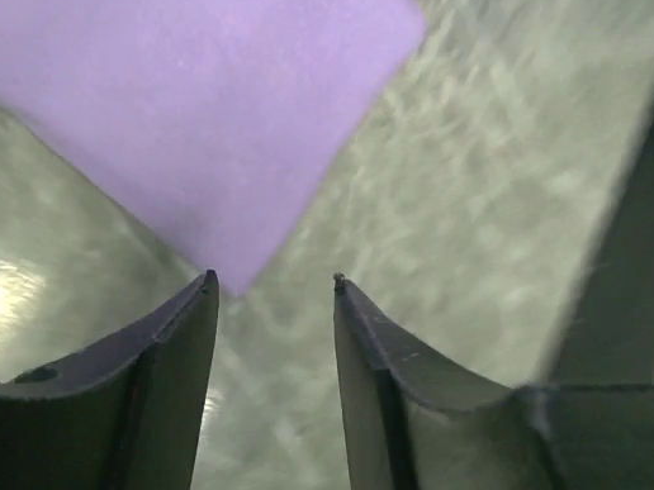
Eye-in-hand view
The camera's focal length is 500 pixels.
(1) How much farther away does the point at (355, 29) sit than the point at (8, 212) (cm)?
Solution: 10.1 cm.
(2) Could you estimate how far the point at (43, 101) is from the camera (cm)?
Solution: 23.4 cm.
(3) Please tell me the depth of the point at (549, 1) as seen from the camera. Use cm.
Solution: 41.9 cm.
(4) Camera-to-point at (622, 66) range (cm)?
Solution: 45.5 cm.
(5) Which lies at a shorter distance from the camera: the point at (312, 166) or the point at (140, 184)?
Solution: The point at (140, 184).
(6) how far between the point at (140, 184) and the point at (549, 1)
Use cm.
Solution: 37.2 cm.
